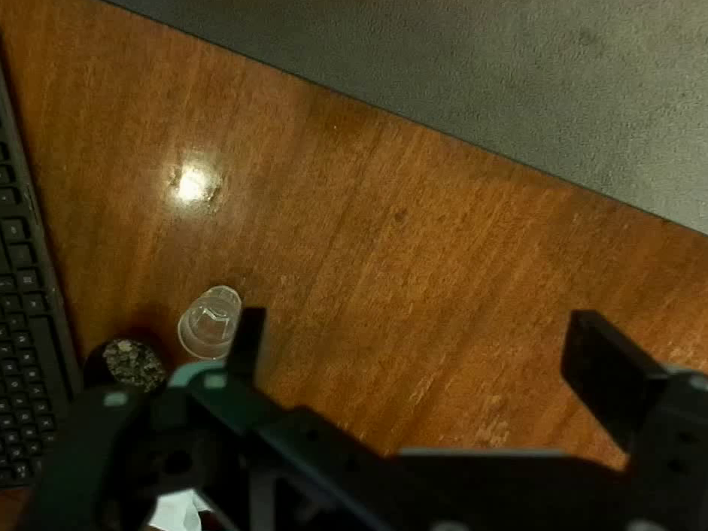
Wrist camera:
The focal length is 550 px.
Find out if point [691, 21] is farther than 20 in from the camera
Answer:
yes
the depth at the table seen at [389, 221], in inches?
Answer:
19.0 in
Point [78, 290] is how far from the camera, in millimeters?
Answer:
501 mm
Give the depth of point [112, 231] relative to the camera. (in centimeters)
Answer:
48.1 cm
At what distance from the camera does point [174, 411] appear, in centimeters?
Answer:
11.0 cm
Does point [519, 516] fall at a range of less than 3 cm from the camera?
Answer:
no
